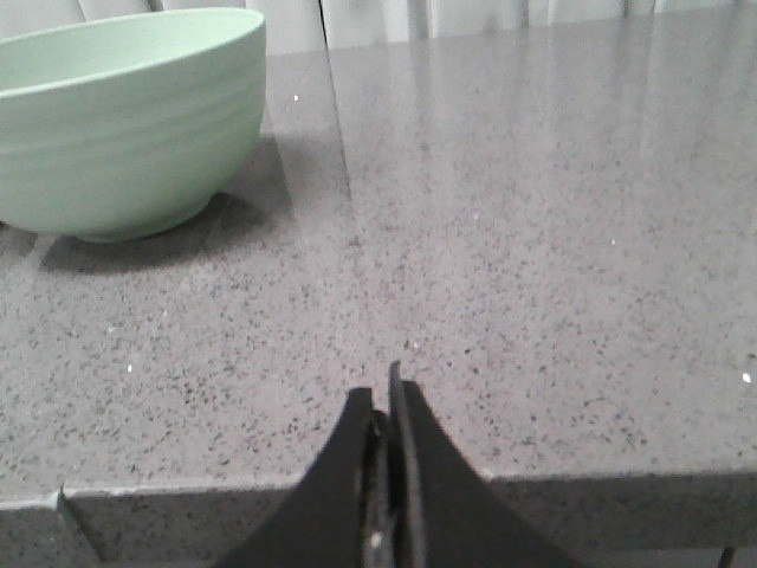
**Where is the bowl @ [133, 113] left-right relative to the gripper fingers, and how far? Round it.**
left: 11 cm

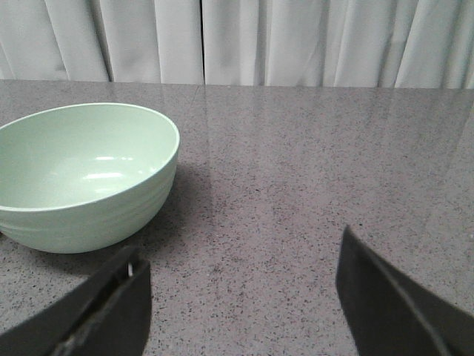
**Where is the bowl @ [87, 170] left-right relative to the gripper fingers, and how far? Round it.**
left: 18 cm

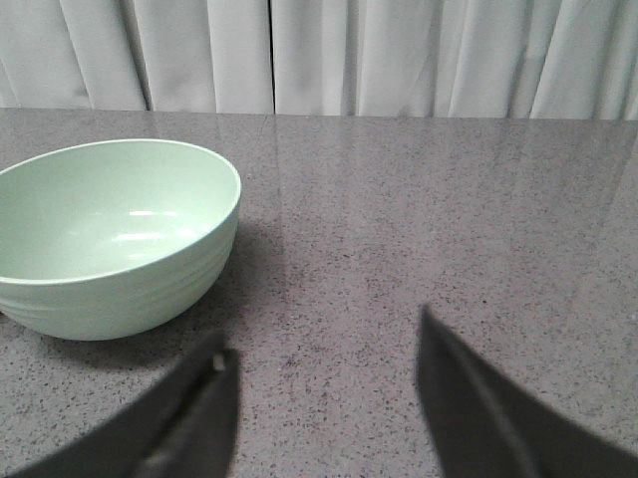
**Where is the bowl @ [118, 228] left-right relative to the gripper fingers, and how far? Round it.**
left: 18 cm

